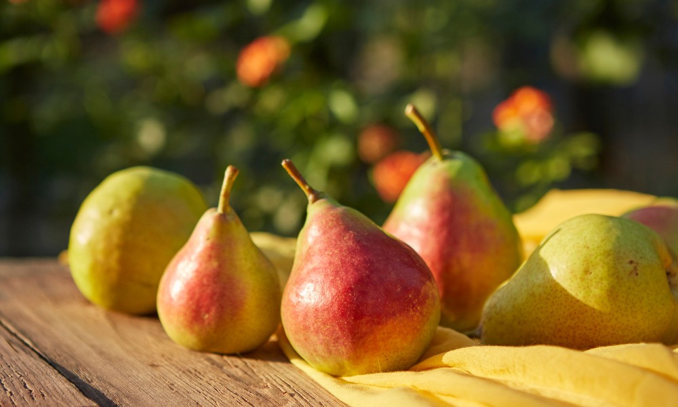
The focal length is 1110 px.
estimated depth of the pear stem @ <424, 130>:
54 cm
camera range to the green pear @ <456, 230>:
52 cm
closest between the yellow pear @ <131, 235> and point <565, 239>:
point <565, 239>
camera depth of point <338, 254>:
46 cm
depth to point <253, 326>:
49 cm
